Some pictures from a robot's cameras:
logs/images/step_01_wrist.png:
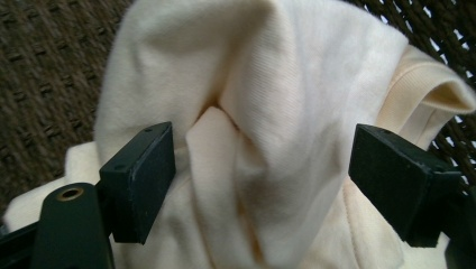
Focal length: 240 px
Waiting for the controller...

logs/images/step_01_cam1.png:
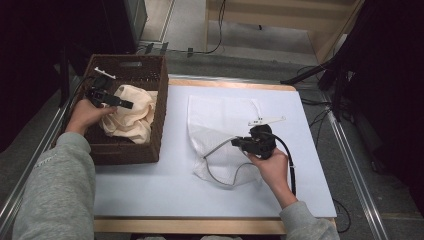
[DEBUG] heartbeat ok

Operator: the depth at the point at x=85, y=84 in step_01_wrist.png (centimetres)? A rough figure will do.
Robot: around 15 cm
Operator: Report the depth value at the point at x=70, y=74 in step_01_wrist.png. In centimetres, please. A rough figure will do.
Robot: around 15 cm
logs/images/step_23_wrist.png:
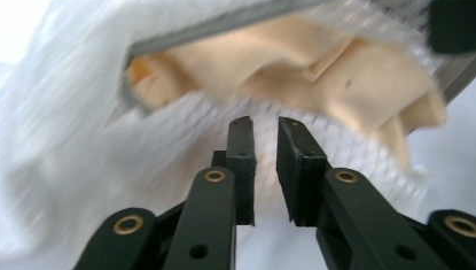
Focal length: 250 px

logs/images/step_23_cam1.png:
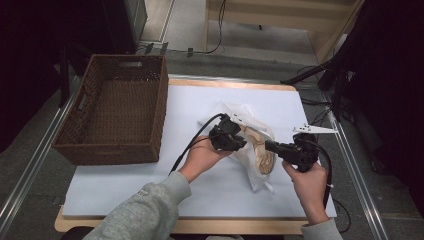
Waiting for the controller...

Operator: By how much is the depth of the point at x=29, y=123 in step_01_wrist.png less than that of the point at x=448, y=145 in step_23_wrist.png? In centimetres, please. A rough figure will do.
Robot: 9 cm
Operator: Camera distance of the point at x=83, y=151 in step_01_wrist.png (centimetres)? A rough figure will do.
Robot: around 13 cm
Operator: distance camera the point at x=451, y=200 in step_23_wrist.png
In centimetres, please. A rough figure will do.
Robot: around 21 cm
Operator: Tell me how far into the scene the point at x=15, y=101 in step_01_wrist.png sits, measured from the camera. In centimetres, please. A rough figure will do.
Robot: around 14 cm
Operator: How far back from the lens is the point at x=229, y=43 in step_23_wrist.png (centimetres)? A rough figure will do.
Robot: around 10 cm
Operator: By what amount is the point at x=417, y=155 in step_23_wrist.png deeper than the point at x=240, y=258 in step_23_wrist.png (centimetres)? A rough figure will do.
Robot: around 5 cm
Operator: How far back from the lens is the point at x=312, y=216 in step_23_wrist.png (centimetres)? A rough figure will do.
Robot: around 8 cm
